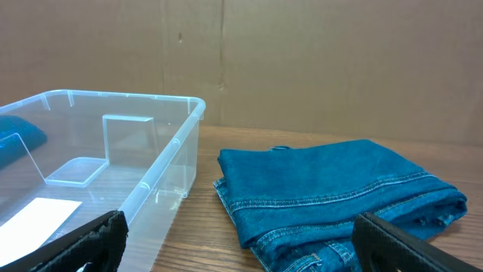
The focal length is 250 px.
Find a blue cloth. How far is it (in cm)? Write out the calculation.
Position in the image: (296, 193)
Opposite edges: (229, 214), (465, 197)
Size in pixels = sqrt((465 - 229)^2 + (214 - 197)^2) = 237 px
Real size ≈ 30.9 cm
Depth = focal length * real size / size in pixels = 250 * 30.9 / 237 = 32.6 cm
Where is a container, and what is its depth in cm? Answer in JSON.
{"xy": [113, 162], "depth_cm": 45.2}
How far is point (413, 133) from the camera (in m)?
0.60
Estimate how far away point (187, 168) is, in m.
0.36
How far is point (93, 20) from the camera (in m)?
0.58
